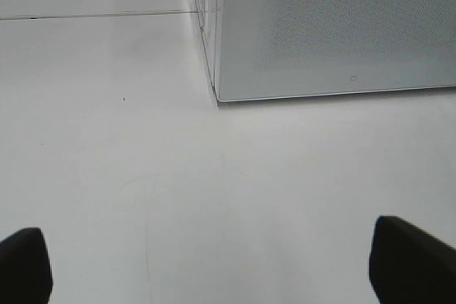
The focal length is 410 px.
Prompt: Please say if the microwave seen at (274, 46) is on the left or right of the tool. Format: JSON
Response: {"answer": "right"}

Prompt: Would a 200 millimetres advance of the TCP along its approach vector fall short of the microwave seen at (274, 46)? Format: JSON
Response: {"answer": true}

